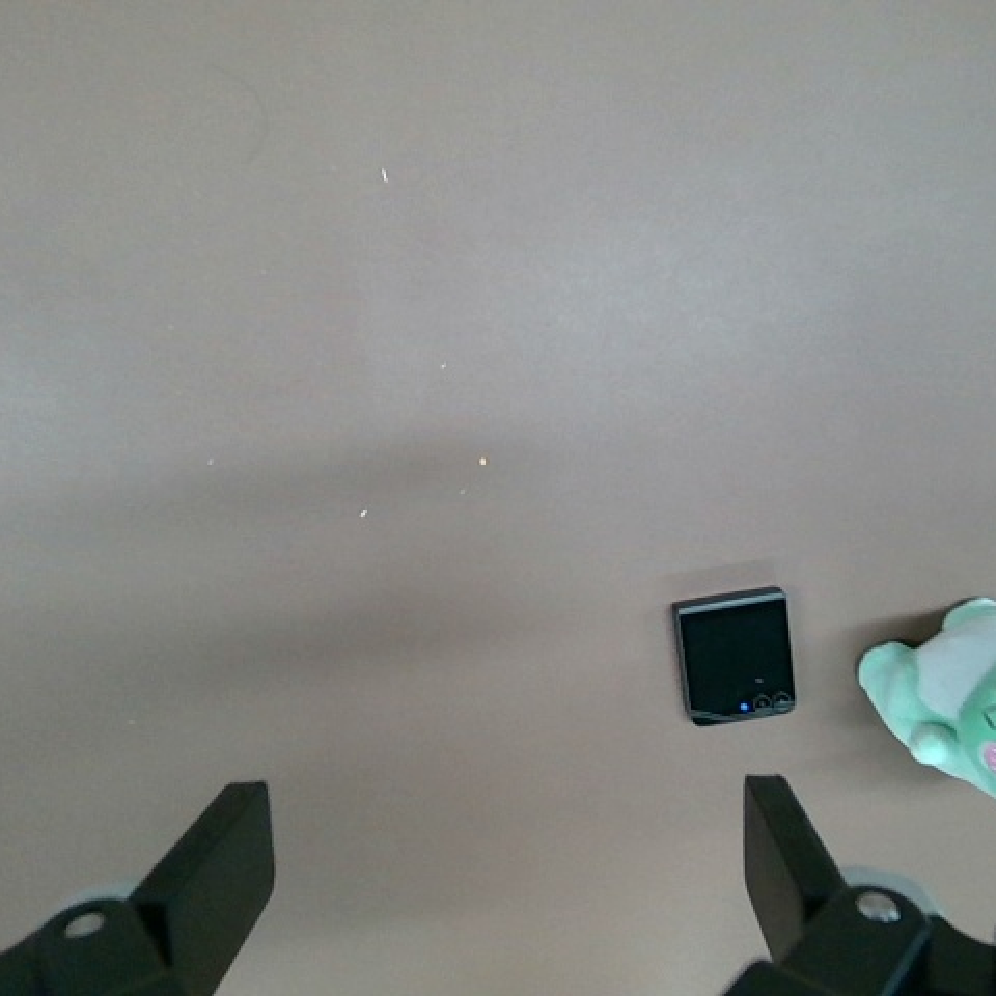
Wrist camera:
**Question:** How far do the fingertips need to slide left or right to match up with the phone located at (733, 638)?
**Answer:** Right 12.5 cm.

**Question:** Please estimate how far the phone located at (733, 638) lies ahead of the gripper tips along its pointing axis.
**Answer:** Approx. 34.4 cm.

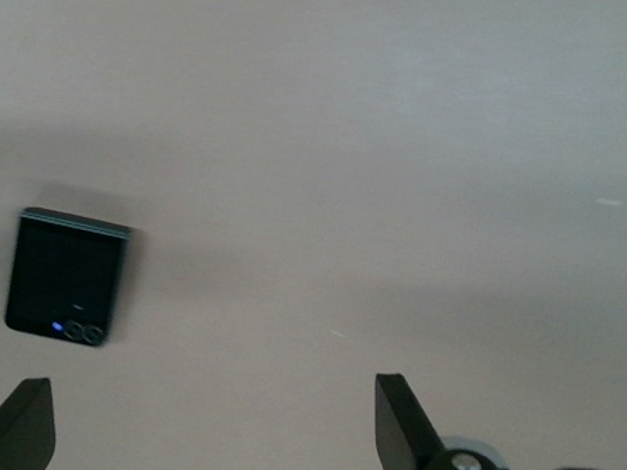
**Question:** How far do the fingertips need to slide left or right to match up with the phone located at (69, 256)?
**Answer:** Left 10.6 cm.

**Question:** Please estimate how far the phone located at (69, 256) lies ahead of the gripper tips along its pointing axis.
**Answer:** Approx. 19.6 cm.

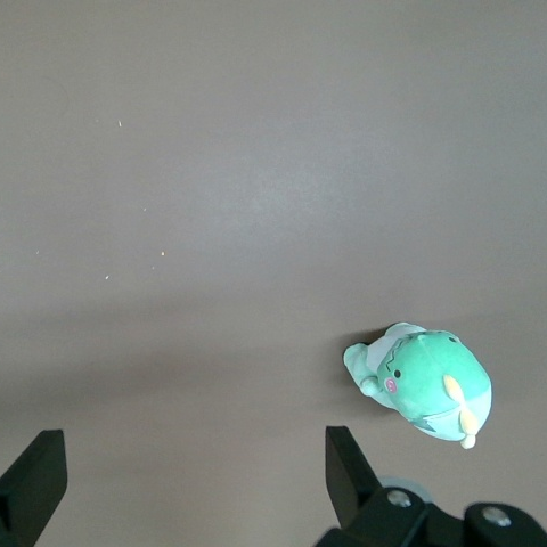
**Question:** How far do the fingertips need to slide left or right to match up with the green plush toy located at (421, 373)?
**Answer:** Right 20.6 cm.

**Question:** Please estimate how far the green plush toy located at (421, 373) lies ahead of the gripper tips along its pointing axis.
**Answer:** Approx. 25.9 cm.

